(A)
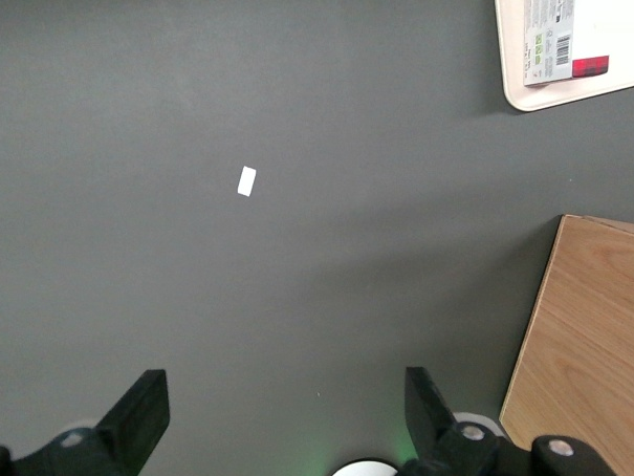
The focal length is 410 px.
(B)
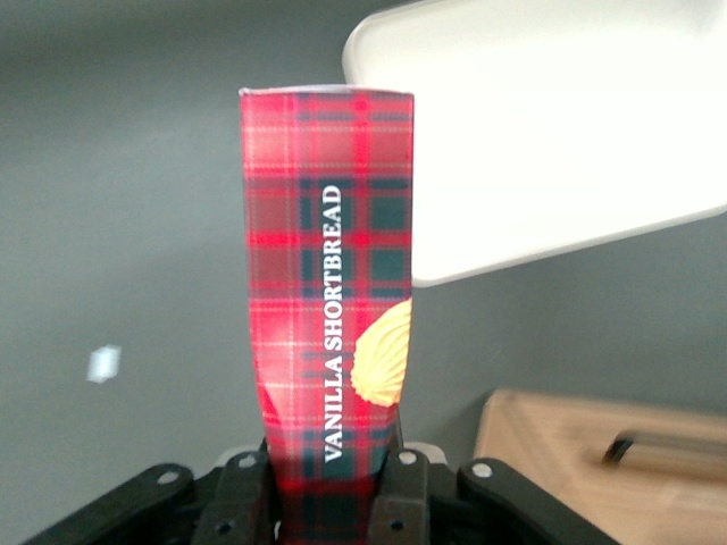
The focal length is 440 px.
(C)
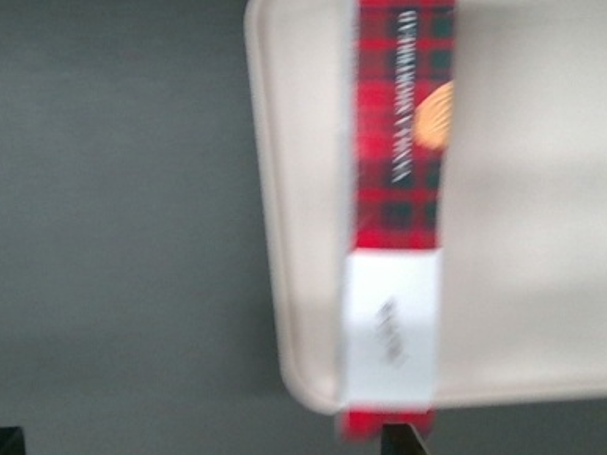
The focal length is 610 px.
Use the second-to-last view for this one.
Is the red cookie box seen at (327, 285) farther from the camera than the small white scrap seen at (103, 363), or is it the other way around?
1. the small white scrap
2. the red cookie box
1
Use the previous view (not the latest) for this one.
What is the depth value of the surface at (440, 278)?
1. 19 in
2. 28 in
1
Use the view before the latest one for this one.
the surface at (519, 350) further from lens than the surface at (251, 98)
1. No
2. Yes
2
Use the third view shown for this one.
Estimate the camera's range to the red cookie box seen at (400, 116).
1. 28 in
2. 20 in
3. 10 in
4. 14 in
3
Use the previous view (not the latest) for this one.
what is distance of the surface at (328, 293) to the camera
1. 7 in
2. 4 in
2
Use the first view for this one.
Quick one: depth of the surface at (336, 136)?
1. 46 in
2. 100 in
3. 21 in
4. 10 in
3
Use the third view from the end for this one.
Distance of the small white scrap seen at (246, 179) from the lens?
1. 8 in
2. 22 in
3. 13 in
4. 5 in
2
